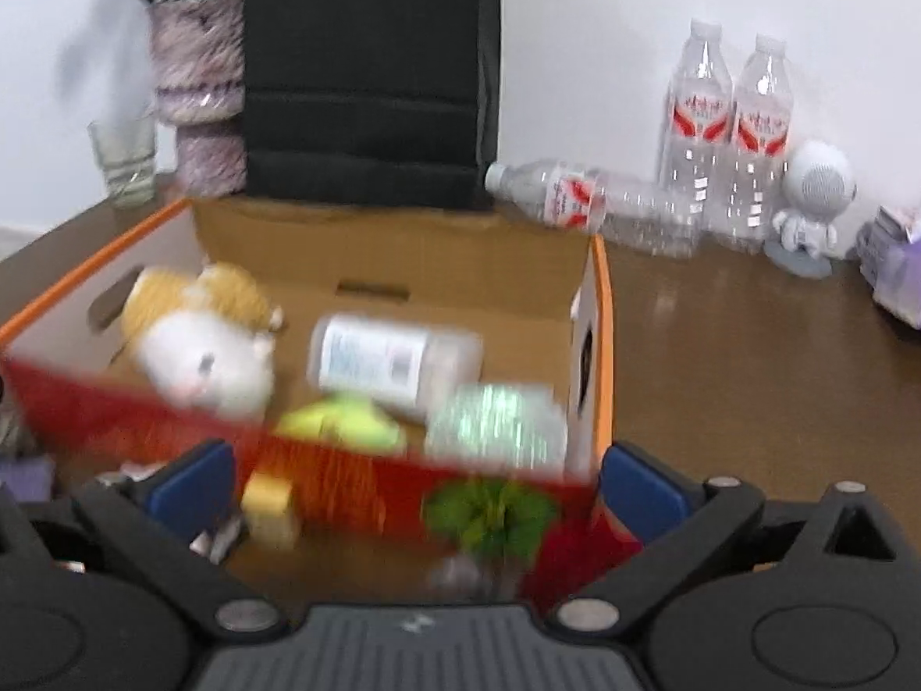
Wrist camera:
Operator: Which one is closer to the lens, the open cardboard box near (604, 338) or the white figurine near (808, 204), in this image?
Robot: The open cardboard box.
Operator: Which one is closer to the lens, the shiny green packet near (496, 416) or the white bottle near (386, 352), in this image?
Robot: The shiny green packet.
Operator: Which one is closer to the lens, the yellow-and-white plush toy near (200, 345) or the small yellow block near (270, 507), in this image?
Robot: The small yellow block.
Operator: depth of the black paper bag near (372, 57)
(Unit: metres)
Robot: 0.515 metres.
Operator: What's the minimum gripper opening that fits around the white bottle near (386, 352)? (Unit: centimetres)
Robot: 4.6 centimetres.
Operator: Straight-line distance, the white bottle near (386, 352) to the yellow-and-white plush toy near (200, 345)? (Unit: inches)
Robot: 4.0 inches.
